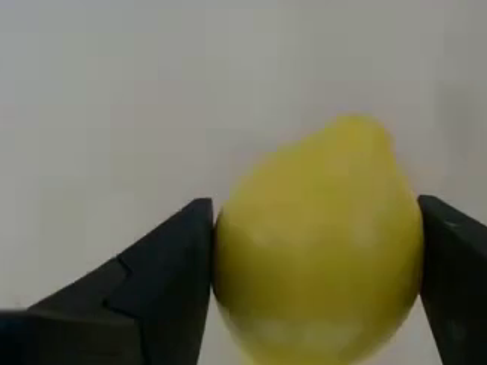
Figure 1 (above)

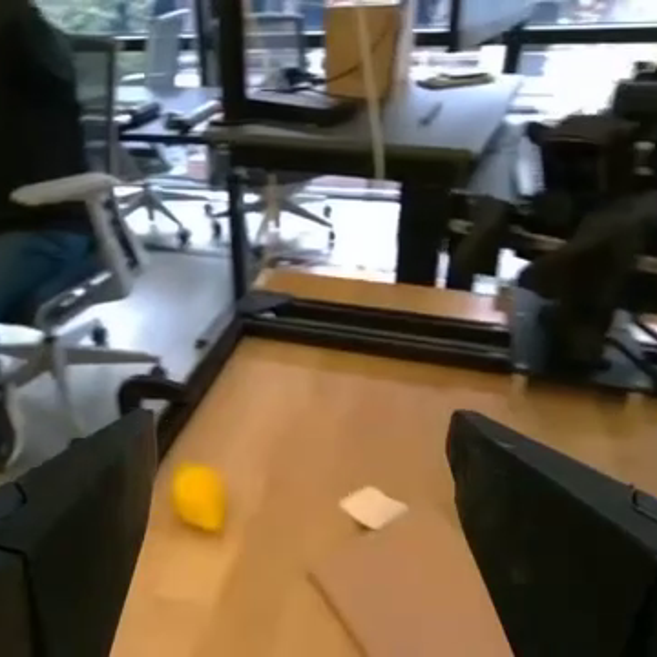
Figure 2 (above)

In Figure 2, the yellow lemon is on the left.
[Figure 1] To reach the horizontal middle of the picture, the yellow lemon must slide left.
